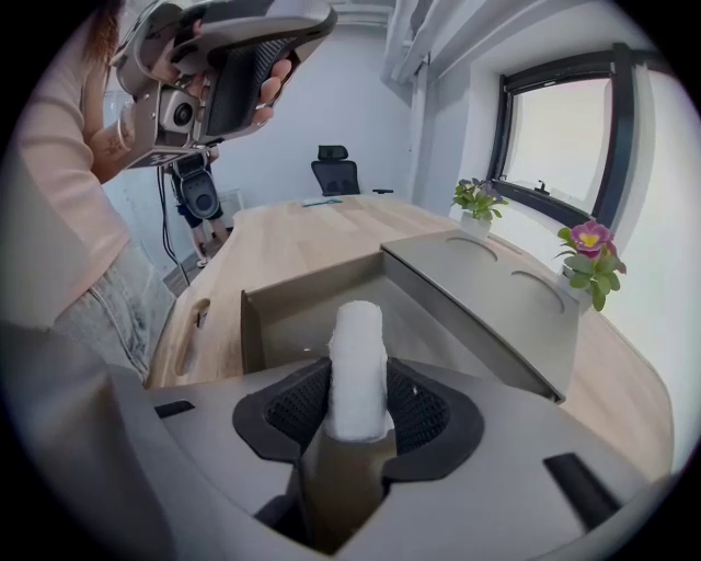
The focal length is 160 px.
Please identify which of the surface at 243,251 and the surface at 331,159 is nearest the camera. The surface at 243,251.
From where this photo was taken, how far away is the surface at 477,373? Approximately 11.4 cm.
Distance of the surface at 420,330 from camera < 6.7 cm? Return a boolean. False
Tell me if the surface at 262,180 is farther away than the surface at 295,222. Return a boolean. True
How far does the camera sit from the surface at 248,163? Approximately 167.2 cm.
Say how far the surface at 331,159 is from the surface at 477,373. Approximately 195.9 cm.
